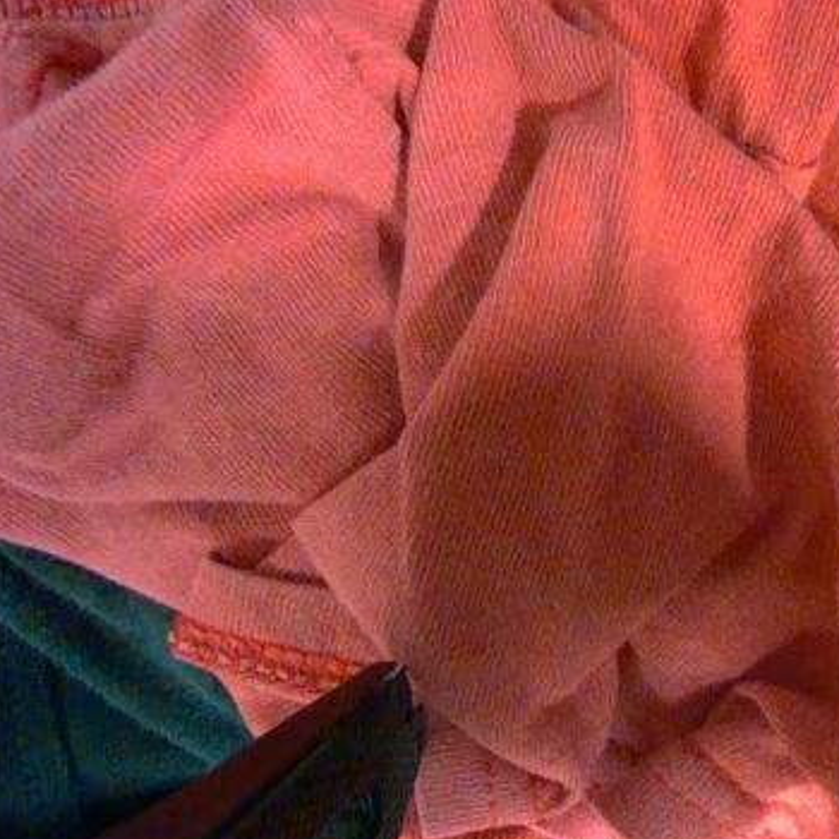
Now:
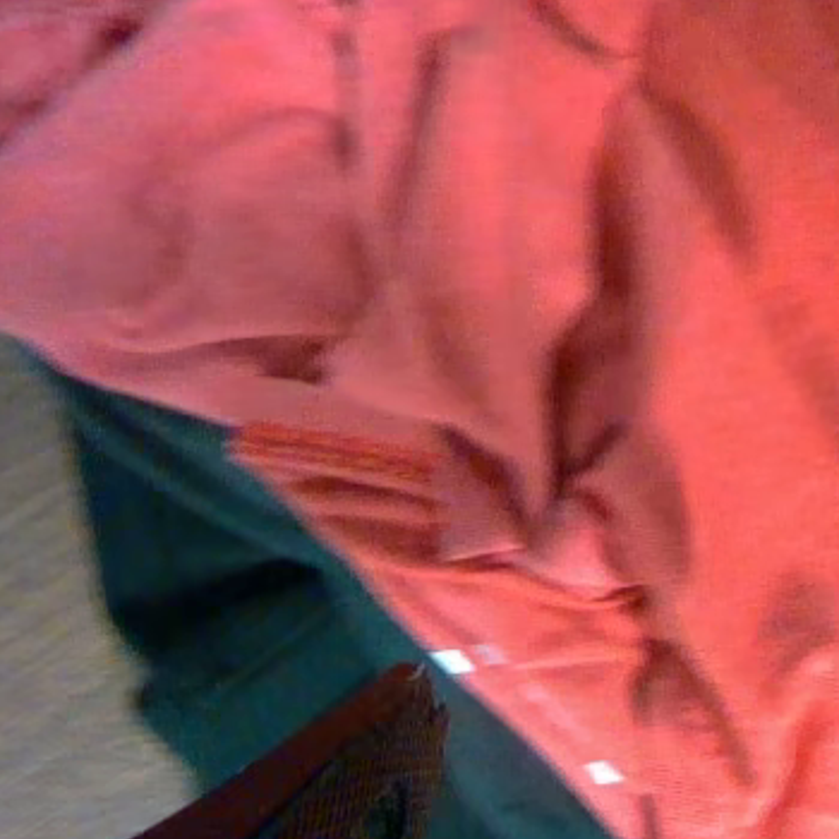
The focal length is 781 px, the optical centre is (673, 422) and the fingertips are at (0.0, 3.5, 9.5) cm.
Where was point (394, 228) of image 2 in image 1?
[444, 373]
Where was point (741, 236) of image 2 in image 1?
out of view
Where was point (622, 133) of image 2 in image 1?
[805, 277]
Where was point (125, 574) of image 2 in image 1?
[0, 779]
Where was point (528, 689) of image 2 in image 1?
out of view
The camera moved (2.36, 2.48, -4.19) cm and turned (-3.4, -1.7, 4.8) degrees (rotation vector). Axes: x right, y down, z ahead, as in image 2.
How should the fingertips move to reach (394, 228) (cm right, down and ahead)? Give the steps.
In image 1: (444, 373)
Lens distortion: small
With the camera's turn undone = (444, 373) rotated by (3.4, 1.7, -4.8) degrees = (463, 345)
Disparity in y = 345 - 228 = 117 px
Pixels from centre = 345 - 422 = -77 px
Depth = (focal length · move down - pixels from centre · move ahead) / disparity = (781 · 2.48 - (-77) · (-4.19)) / 117 = (1936.88 - 322.63) / 117 = 1614.25 / 117 = 13.8 cm
Right of the camera = (x - centre x) · depth / focal length = (394 - 673) · 13.8 / 781 = -4.9 cm
Down from the camera = (y - centre y) · depth / focal length = (228 - 422) · 13.8 / 781 = -3.4 cm
Offset = (right, down, depth) - fingertips = (-4.9, -3.4, 13.8) - (0.0, 3.5, 9.5) = (-4.9, -6.9, 4.3) cm
Between the fingers? no
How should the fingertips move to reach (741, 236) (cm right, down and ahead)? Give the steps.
In image 1: out of view, so can't triangulate
Depth ≈ 14.6 cm
Right of the camera = (x - centre x) · depth / focal length = (741 - 673) · 14.6 / 781 = 1.3 cm
Down from the camera = (y - centre y) · depth / focal length = (236 - 422) · 14.6 / 781 = -3.5 cm
Offset = (right, down, depth) - fingertips = (1.3, -3.5, 14.6) - (0.0, 3.5, 9.5) = (1.3, -7.0, 5.1) cm
Between the fingers? no
